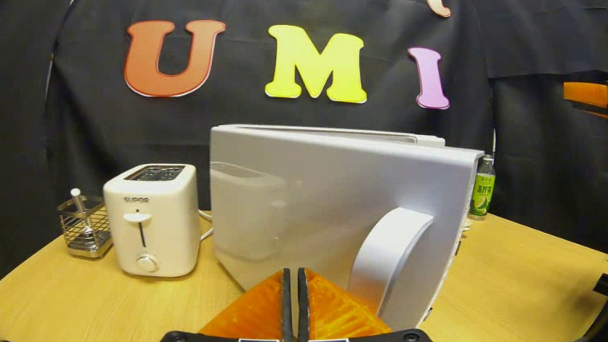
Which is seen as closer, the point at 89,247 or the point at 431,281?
the point at 431,281

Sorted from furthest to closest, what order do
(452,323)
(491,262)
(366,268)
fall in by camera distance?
(491,262)
(452,323)
(366,268)

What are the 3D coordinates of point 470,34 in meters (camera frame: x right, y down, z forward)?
(0.871, -0.787, 0.942)

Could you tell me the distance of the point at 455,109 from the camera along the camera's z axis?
93.2 centimetres

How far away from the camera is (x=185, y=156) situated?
2.243 feet

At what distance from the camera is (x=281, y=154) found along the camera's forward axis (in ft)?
0.64

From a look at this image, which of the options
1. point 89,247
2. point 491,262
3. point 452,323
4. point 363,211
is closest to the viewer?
point 363,211

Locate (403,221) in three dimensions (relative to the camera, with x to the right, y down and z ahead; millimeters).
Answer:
(50, 29, 119)

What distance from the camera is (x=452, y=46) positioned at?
89.6 centimetres

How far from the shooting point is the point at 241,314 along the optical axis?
9.5cm

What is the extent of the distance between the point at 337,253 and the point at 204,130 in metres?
0.64

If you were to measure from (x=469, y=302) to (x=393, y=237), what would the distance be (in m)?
0.30

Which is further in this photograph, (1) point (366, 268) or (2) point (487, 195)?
(2) point (487, 195)

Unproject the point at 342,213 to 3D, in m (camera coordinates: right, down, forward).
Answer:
(0.024, 0.030, 0.157)

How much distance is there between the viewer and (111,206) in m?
0.26

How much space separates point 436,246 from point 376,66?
0.86m

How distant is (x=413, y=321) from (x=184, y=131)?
72.5 centimetres

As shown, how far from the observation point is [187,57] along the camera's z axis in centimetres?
63.8

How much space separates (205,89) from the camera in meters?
0.67

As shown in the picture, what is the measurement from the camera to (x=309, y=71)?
0.76 m

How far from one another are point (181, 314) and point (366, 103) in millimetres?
822

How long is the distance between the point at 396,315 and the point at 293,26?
87.5 cm

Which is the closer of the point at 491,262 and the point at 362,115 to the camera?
the point at 491,262
